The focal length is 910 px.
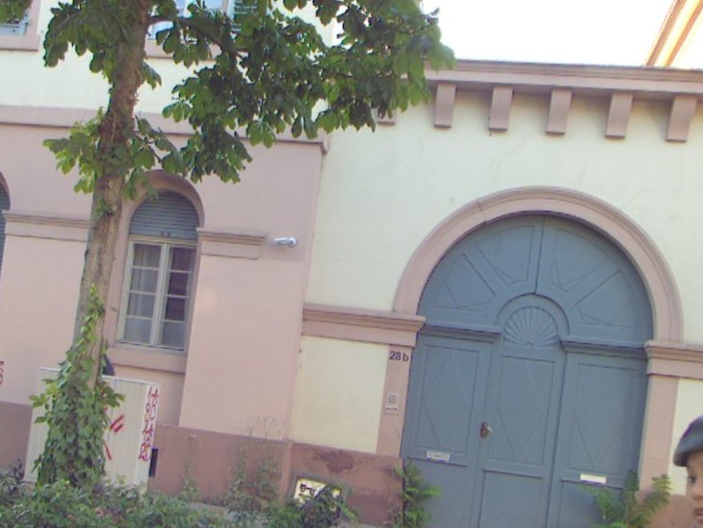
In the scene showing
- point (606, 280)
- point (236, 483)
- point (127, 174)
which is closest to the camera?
point (127, 174)

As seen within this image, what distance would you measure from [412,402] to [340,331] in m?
1.24

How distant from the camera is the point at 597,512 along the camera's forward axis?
10.9 metres

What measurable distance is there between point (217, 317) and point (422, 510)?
3.40m

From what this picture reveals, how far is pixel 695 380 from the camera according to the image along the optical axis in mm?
10878

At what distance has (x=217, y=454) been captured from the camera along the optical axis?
426 inches

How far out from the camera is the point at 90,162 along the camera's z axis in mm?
5778

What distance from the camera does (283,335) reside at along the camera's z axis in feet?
36.3

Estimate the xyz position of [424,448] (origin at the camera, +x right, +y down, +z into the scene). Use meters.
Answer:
(0.90, 2.20, 11.27)

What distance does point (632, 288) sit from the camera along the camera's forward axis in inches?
446

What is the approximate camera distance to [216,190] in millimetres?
11429

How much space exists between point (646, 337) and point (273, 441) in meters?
4.54

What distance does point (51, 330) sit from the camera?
11395mm

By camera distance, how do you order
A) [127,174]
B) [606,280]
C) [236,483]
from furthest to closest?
[606,280] → [236,483] → [127,174]

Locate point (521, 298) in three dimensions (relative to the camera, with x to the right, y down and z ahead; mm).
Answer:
(2042, 420, 11470)

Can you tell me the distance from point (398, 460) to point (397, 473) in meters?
0.17

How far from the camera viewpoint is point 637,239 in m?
11.2

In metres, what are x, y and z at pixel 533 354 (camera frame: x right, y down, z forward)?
(2.19, 1.07, 11.35)

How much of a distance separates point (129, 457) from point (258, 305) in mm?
3279

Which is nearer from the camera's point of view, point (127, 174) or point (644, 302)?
point (127, 174)

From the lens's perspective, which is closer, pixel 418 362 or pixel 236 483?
pixel 236 483

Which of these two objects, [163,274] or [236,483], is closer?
[236,483]

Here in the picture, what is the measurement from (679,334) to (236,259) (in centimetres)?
524
